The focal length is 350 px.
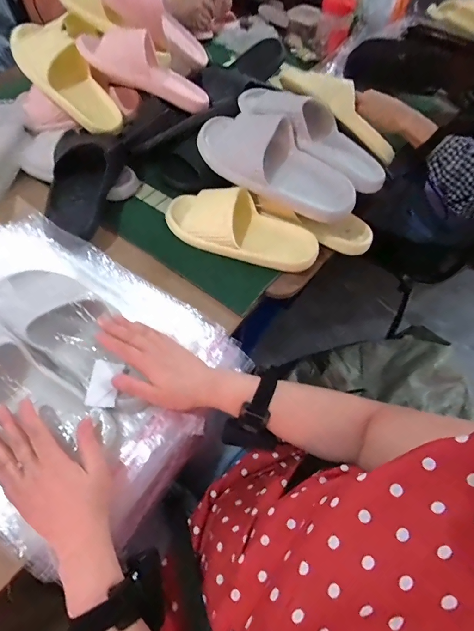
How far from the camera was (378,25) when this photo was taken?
109.6 cm

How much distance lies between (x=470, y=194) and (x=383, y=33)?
71.4 centimetres

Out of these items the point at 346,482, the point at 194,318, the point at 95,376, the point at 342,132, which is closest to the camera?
the point at 346,482

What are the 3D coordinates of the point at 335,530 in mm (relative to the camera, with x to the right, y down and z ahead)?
(73, 160, 261)

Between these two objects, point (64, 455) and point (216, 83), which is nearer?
point (64, 455)

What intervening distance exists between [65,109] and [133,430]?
59.9cm

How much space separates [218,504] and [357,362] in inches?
32.30

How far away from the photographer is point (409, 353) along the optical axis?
111.0cm

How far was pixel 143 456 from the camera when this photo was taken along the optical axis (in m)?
0.424

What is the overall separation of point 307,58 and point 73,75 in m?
0.823

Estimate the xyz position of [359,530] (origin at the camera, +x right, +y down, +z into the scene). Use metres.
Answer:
(0.087, 0.154, 0.251)

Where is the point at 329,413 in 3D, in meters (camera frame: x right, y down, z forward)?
(0.116, 0.124, 0.446)

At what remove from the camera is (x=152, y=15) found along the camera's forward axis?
672 millimetres

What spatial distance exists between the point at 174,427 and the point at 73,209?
0.403 m

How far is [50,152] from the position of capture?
2.188 feet

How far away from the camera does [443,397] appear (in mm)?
1028

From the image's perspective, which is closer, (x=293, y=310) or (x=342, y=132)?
(x=342, y=132)

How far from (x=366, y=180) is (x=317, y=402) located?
1.260 feet

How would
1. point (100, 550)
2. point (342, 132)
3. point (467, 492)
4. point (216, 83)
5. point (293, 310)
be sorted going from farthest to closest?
point (293, 310), point (216, 83), point (342, 132), point (100, 550), point (467, 492)

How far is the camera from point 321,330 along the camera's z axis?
4.779 feet

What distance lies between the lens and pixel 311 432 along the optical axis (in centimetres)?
44.7

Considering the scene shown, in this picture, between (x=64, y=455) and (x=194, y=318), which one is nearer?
(x=64, y=455)

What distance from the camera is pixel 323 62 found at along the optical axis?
1.074 meters
